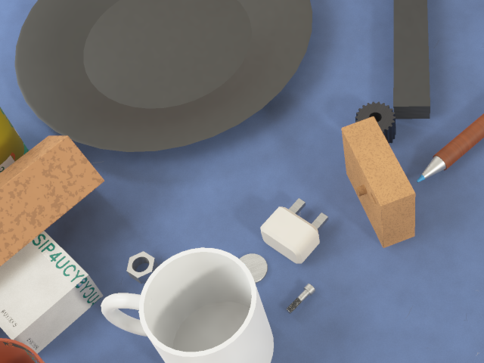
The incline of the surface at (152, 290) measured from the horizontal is 90°.
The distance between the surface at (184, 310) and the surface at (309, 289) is 8.9 cm.
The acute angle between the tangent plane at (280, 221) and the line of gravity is 90°.
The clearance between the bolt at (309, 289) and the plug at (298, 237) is 1.8 cm.
